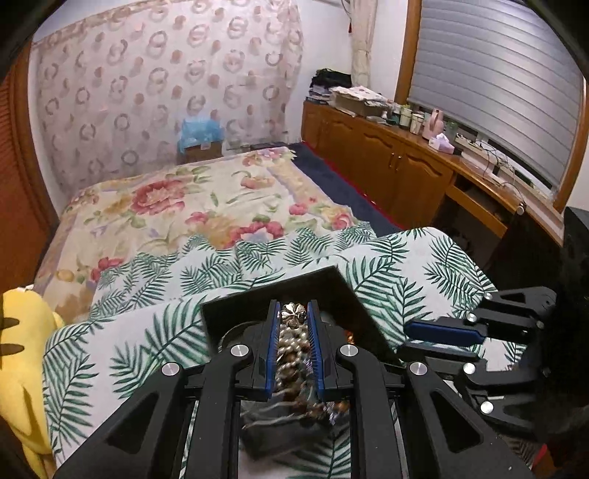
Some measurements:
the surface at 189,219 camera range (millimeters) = 749
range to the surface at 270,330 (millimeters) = 94
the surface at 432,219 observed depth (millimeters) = 1153
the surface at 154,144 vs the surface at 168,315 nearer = surface at 168,315
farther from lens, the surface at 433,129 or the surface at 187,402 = surface at 433,129
